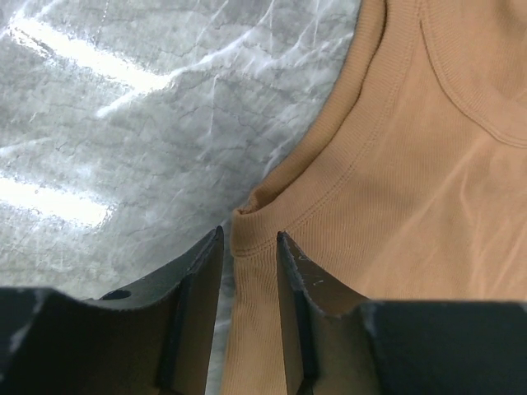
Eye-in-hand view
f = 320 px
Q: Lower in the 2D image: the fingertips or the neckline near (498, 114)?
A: The fingertips.
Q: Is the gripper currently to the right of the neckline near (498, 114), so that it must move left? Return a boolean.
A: False
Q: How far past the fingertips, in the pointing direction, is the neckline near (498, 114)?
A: 3.7 in.
